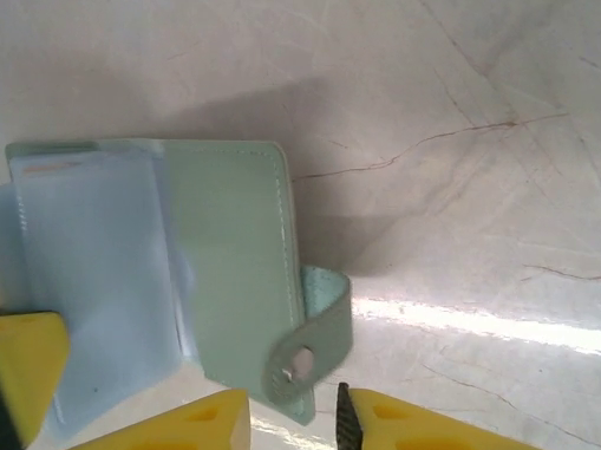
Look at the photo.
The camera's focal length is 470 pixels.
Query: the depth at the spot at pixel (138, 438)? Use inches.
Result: about 2.7 in
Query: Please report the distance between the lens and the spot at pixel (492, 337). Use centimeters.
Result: about 15.7 cm
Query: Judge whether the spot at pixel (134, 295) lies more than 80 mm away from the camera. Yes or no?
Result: yes
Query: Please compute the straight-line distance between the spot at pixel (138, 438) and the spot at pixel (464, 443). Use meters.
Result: about 0.048 m
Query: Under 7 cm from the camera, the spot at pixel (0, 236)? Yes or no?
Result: no
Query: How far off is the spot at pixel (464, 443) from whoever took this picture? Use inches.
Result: about 2.7 in
